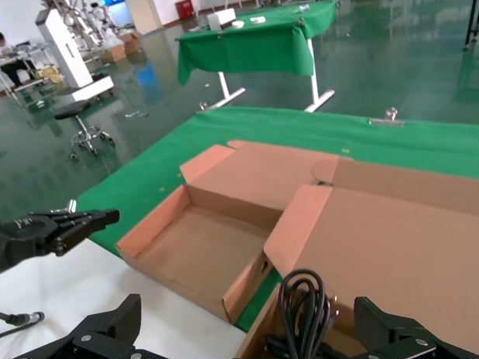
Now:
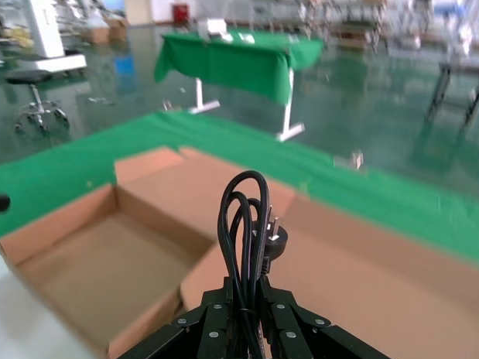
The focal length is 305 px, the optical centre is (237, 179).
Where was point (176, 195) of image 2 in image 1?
[237, 181]
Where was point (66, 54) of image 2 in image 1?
[94, 80]
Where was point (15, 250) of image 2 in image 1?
[129, 248]
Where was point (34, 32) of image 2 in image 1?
[62, 67]
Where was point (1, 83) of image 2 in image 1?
[47, 121]
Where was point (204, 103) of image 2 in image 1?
[231, 93]
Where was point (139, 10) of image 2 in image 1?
[147, 18]
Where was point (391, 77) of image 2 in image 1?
[418, 13]
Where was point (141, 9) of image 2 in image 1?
[149, 17]
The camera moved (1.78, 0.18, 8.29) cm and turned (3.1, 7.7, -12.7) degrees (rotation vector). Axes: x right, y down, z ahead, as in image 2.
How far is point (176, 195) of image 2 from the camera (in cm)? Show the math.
Same point in image 1: (237, 181)
Lens distortion: small
Without the rotation = (237, 181) rotated by (-3.1, -7.7, 12.7) degrees = (194, 193)
Shift in x = 194 - 176 = 18 px
Pixels from centre = 194 - 237 = -43 px
Depth = (focal length · move right - pixels from centre · move ahead) / shift = (305 · 1.78 - (-43) · 8.29) / 18 = (542.9 - (-356.47)) / 18 = 899.37 / 18 = 50.0 cm
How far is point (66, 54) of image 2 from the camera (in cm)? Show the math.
Same point in image 1: (94, 80)
Lens distortion: small
Without the rotation = (94, 80) rotated by (-3.1, -7.7, 12.7) degrees = (70, 57)
Shift in x = 70 - 66 = 4 px, too small to triangulate
Depth by eye ≈ 402.5 cm
